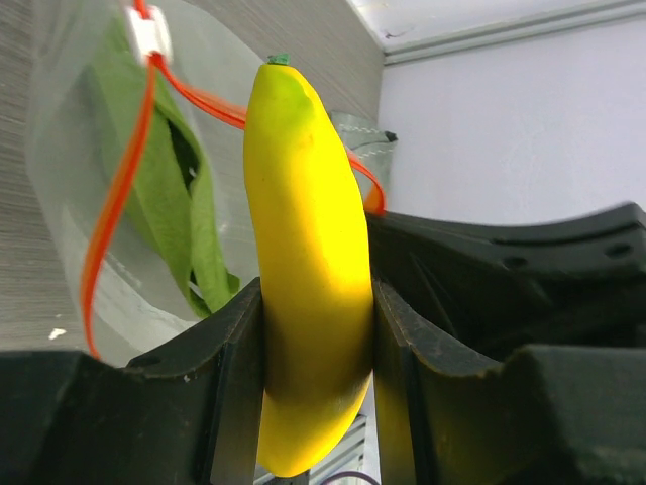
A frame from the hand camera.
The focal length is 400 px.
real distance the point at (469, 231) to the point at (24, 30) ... 30.9 cm
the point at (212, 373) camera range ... 7.3 cm
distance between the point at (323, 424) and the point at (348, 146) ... 57.1 cm
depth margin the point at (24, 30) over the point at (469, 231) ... 8.8 cm
